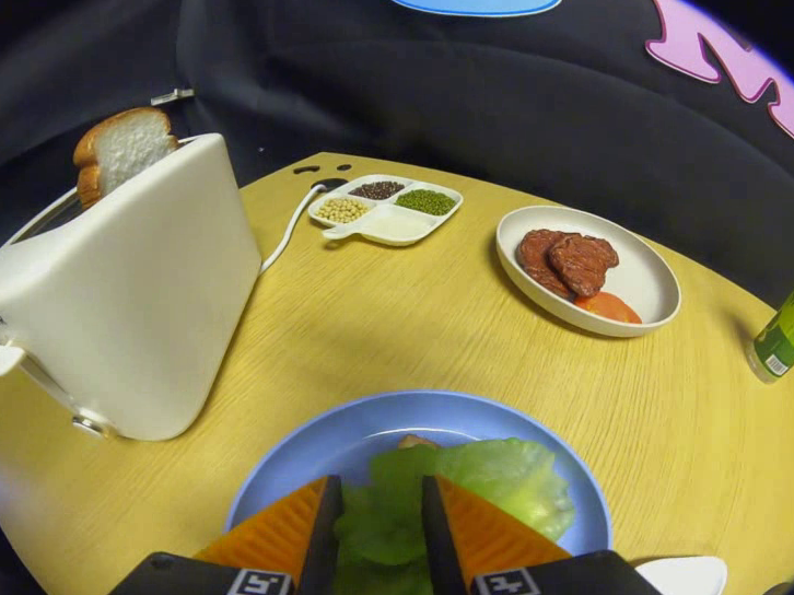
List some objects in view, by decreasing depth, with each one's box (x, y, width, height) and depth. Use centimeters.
- white divided dish: [307, 174, 156, 72]; 37.2 cm
- brown meat patty: [516, 230, 58, 70]; 32.2 cm
- white bowl: [495, 206, 185, 131]; 31.6 cm
- brown meat patty: [547, 234, 71, 64]; 29.8 cm
- orange tomato slice: [574, 292, 68, 32]; 28.2 cm

